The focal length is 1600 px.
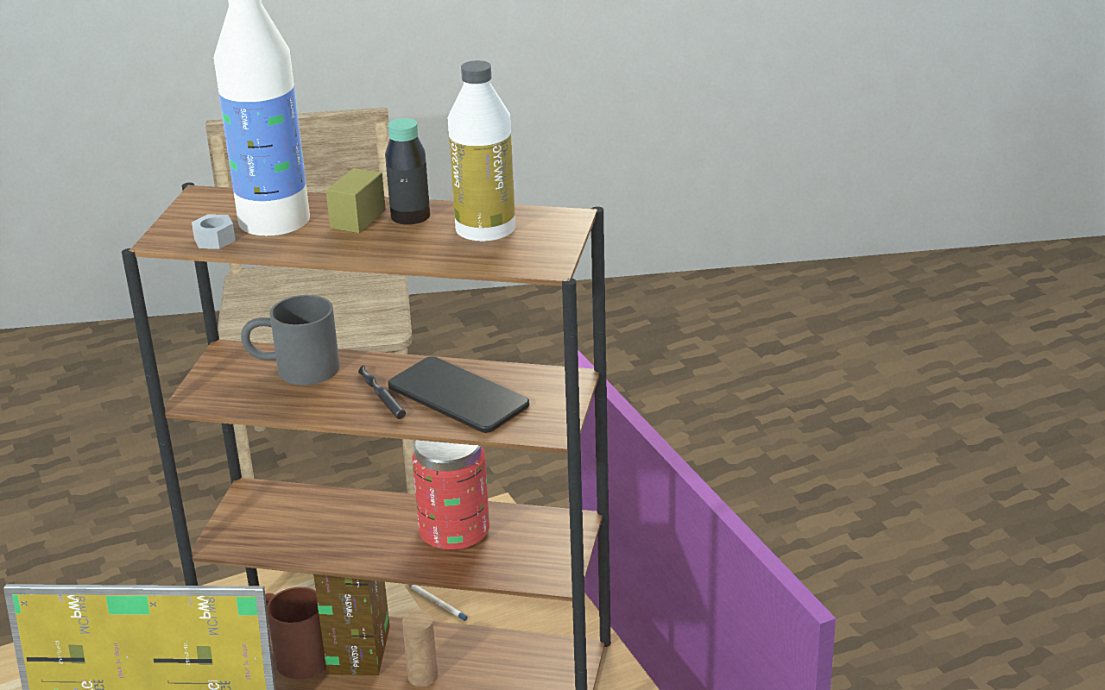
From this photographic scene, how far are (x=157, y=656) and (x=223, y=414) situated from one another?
32.8 cm

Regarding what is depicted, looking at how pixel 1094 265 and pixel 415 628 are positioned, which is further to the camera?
pixel 1094 265

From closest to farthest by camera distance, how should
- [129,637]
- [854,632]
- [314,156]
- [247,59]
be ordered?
[247,59], [129,637], [854,632], [314,156]

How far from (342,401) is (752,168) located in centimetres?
302.9

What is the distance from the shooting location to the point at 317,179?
3.79 meters

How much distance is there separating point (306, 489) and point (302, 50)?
2541 mm

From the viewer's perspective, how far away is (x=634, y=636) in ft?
7.43

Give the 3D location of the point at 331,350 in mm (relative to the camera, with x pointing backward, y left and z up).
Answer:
(-1799, 249, -6)

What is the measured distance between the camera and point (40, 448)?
4082mm

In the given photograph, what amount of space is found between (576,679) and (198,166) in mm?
2913

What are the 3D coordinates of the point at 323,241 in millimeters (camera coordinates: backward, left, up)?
(-1661, 238, 107)

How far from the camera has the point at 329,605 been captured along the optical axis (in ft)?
6.30

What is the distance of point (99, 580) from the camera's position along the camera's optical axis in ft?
11.87

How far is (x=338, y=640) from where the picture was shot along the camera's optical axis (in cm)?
194.7

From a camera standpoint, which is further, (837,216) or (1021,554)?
(837,216)

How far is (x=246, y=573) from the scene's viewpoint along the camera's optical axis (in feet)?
6.81

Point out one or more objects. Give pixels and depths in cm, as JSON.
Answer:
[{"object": "jar", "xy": [451, 493], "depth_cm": 181.0}, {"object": "cylinder", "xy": [419, 648], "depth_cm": 192.3}]

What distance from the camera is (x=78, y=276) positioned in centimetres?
455.4
